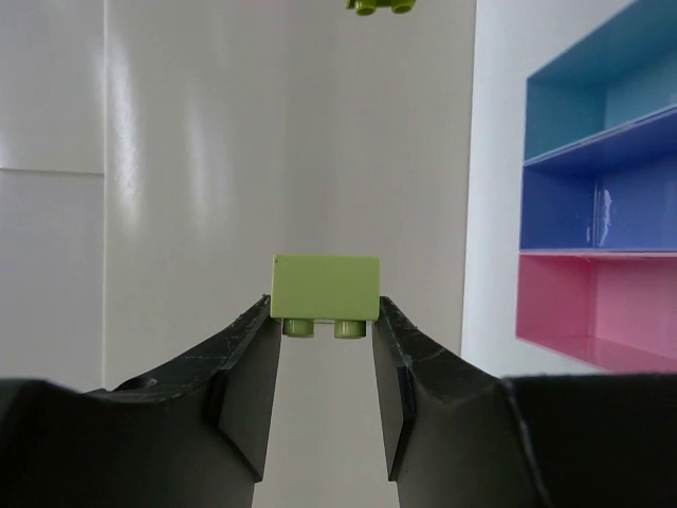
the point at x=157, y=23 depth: 55.7 cm
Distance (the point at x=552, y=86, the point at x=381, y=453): 52.8 cm
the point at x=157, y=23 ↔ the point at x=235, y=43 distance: 10.7 cm
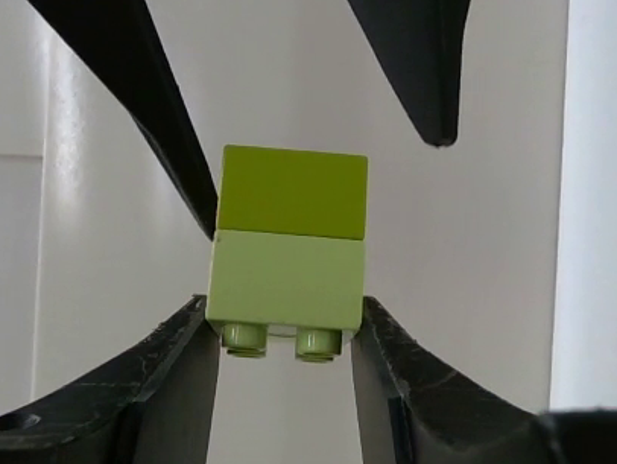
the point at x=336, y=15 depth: 59.6 cm
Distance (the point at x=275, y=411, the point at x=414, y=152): 29.0 cm
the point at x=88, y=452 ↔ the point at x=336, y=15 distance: 58.8 cm
